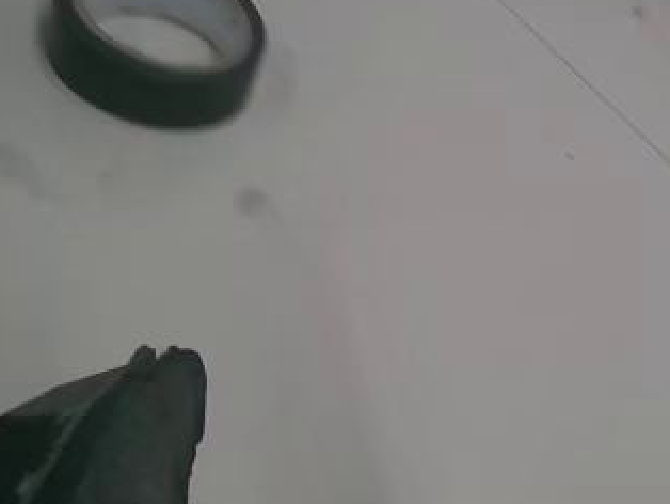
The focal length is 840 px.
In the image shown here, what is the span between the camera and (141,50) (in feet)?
0.72

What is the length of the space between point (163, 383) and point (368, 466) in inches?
3.43

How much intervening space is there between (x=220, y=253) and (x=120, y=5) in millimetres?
78

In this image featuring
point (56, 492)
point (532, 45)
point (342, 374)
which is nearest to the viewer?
point (56, 492)

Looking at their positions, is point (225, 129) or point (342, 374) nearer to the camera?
point (342, 374)

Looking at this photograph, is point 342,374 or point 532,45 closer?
point 342,374

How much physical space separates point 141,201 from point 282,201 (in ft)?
0.11

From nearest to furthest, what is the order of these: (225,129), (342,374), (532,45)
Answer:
(342,374), (225,129), (532,45)

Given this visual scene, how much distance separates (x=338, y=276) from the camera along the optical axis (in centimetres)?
19.7

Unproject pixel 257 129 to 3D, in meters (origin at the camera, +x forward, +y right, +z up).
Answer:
(0.221, -0.019, 0.031)

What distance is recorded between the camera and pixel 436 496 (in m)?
0.17

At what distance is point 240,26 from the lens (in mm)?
227

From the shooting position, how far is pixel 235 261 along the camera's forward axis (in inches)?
7.51

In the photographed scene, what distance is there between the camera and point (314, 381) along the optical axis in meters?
0.18

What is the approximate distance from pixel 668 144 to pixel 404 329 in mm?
151

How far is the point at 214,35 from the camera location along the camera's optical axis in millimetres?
228

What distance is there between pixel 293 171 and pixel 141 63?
43 millimetres

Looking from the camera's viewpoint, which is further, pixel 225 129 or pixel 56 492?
pixel 225 129

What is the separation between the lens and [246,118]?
0.22 m

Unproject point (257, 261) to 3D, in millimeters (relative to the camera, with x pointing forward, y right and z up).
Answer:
(193, -17, -2)

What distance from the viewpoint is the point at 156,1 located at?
0.753ft

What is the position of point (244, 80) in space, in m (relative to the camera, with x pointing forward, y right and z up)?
(0.215, -0.022, 0.043)

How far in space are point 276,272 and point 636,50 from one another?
8.16 inches
